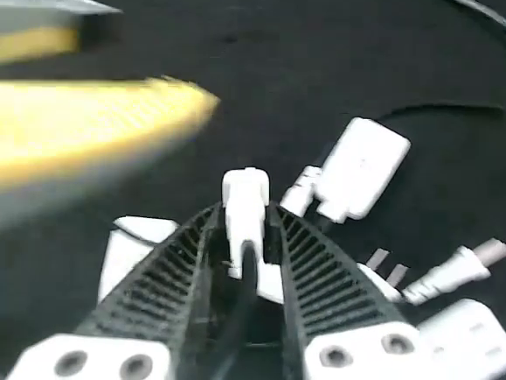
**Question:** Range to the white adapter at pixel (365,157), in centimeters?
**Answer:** ~21.2 cm.

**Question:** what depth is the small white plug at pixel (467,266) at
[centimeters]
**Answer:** ~19.3 cm.

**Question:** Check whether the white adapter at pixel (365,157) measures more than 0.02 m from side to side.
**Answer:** Yes.

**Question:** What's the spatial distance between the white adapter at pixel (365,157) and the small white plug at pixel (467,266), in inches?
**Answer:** ~2.8 in.

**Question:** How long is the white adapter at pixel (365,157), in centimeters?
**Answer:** ~5.8 cm.

